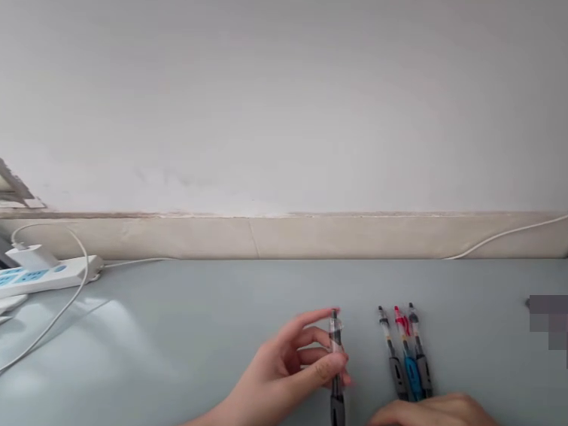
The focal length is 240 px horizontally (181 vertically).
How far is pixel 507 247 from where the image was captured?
1.254 feet

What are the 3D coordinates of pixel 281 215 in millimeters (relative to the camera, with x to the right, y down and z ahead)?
(1, 7, 438)

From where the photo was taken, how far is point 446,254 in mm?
411

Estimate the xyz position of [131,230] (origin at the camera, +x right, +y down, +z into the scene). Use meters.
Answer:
(-0.284, 0.047, 0.517)

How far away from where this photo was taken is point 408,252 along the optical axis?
43.0 centimetres

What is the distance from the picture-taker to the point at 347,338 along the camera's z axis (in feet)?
0.95

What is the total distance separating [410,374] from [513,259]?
382 millimetres

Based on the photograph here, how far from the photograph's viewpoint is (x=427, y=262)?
0.42 m

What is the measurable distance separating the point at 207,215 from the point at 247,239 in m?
0.10

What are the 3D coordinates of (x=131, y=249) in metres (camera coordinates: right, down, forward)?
(-0.301, 0.101, 0.545)

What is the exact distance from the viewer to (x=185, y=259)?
535 mm

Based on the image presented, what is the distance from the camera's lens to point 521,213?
0.35m

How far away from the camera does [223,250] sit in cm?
50.6

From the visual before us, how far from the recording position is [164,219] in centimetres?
49.0
